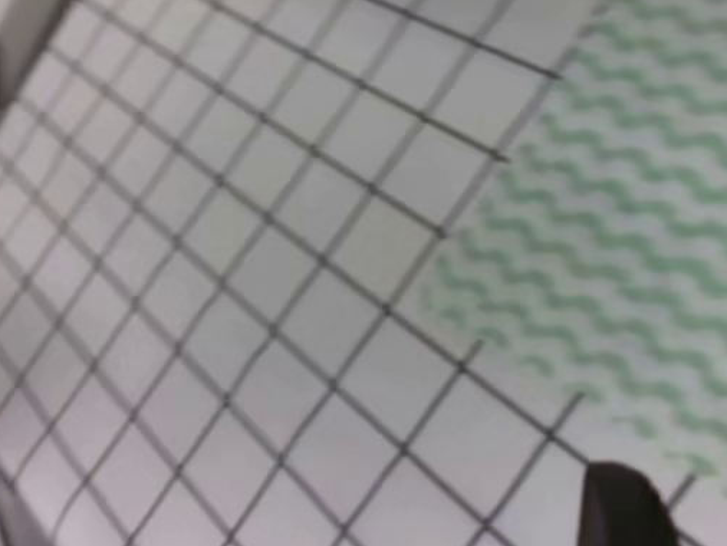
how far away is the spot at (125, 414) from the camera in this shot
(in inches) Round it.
18 inches

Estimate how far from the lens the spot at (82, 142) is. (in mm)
543 millimetres

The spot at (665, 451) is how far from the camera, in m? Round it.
0.29 metres

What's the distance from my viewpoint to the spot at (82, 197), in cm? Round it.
53 centimetres

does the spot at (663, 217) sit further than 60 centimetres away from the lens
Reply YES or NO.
NO

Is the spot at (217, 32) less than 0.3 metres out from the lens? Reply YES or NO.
NO

